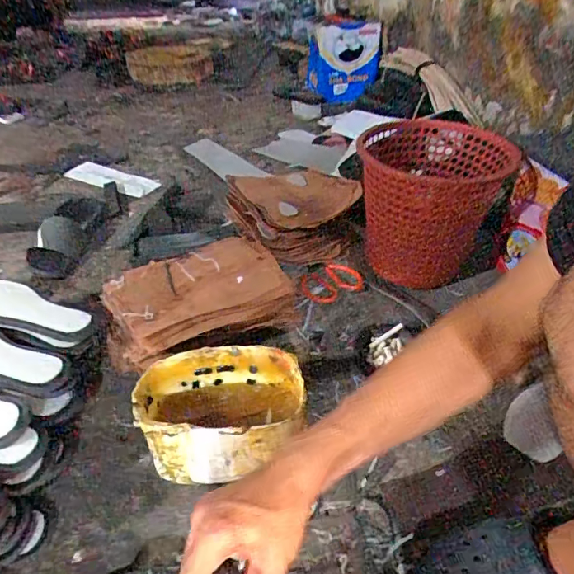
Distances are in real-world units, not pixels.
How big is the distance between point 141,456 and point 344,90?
1.46 meters

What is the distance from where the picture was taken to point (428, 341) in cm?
40.3

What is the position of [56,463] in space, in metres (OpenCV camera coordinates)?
(-0.283, 0.217, 0.562)

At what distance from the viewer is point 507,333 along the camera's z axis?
38.9cm

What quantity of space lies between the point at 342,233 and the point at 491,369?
512 mm

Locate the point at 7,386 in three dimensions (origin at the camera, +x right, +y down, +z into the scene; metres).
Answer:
(-0.355, 0.126, 0.581)

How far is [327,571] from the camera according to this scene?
1.618ft

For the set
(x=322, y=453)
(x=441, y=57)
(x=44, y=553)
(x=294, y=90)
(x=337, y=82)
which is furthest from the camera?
(x=337, y=82)

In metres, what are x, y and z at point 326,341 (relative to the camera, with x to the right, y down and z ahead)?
(0.066, 0.091, 0.759)

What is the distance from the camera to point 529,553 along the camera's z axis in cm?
46.8

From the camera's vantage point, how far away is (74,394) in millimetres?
606

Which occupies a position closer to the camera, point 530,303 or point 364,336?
point 530,303

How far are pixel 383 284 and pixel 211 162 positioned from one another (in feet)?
2.75

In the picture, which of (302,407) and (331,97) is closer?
(302,407)

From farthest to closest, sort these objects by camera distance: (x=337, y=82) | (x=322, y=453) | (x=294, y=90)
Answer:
(x=337, y=82), (x=294, y=90), (x=322, y=453)

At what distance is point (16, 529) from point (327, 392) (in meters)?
0.42

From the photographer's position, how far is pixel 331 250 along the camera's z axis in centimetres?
87.0

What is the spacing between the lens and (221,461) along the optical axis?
0.53m

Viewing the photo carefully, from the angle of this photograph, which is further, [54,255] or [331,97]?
[331,97]

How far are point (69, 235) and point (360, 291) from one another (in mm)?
609

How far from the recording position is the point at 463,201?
0.86m

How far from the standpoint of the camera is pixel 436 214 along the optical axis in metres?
0.86

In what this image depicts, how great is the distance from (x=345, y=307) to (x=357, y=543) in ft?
1.30
